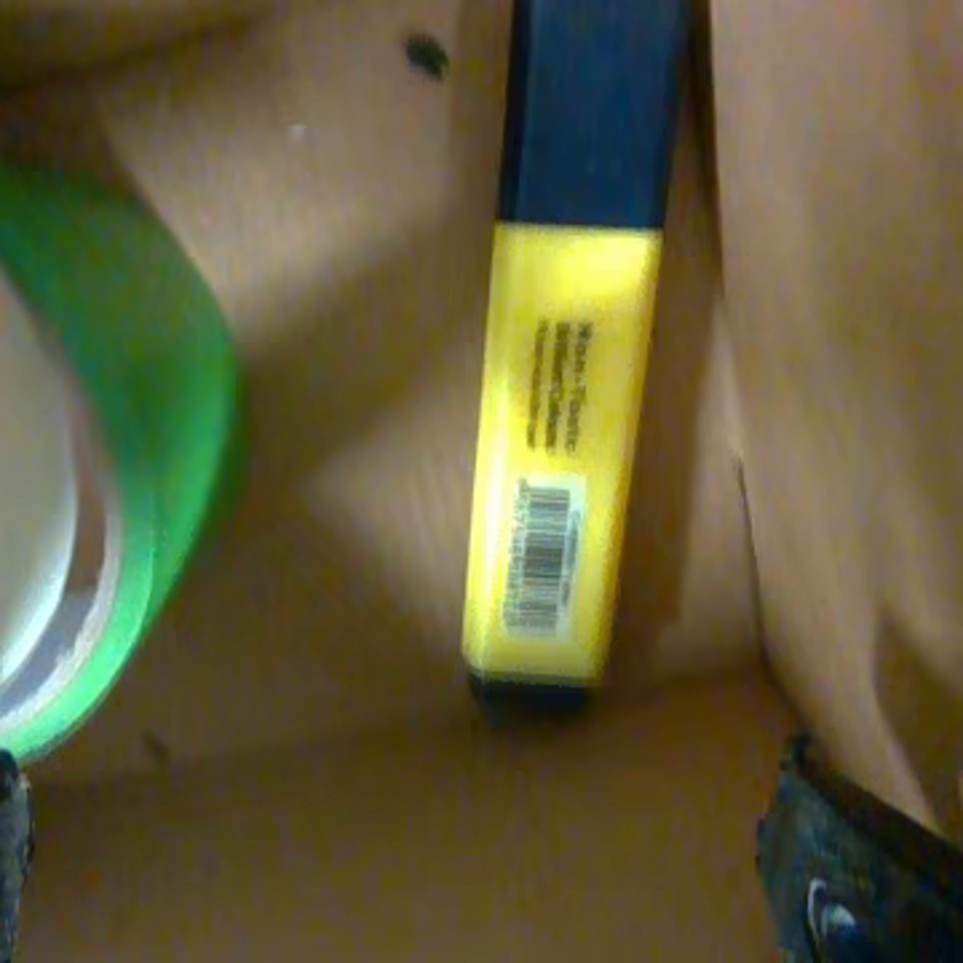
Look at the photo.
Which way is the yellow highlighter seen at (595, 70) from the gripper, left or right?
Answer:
The yellow highlighter seen at (595, 70)? right.
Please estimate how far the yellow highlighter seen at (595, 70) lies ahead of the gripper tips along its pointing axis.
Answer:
Estimated 65 mm.
